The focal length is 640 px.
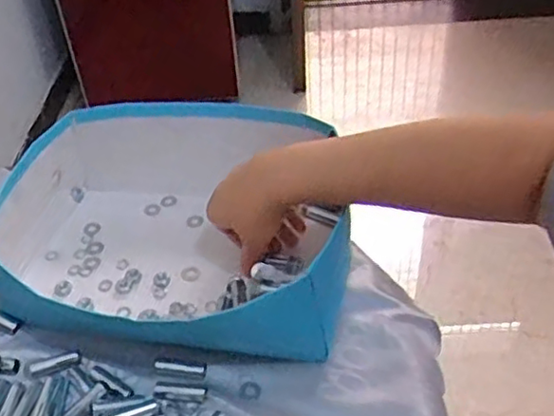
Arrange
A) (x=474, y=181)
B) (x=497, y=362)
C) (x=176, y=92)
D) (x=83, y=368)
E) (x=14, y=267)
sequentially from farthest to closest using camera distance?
(x=176, y=92)
(x=497, y=362)
(x=14, y=267)
(x=83, y=368)
(x=474, y=181)

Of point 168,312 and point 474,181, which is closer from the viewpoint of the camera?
point 474,181

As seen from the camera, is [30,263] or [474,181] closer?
[474,181]

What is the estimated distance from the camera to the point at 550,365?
1.33 meters

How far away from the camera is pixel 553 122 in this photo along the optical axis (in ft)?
1.35

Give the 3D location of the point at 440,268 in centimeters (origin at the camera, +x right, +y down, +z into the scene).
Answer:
(40.7, 15.0, 160.8)

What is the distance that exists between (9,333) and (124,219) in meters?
0.16

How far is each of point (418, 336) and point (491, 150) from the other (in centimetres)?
17.1

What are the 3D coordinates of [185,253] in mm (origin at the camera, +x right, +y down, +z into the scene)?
(-86, 42, 597)

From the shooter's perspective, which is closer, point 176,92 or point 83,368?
point 83,368

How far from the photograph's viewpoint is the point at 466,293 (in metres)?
1.63

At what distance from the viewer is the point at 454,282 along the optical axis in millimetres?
1618

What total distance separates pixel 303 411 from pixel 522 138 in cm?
24.3

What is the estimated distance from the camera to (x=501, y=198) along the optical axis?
1.433 ft

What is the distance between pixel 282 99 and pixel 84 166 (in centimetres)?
186.1

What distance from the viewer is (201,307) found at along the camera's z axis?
1.790ft

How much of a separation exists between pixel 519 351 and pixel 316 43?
1762mm

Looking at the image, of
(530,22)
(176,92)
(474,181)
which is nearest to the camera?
(474,181)

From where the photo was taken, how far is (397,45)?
9.383ft

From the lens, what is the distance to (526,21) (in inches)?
101.85

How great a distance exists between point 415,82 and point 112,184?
205.6 centimetres

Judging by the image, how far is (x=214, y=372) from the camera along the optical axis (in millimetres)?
498

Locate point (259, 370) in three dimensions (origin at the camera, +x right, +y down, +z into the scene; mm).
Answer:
(-14, 126, 497)
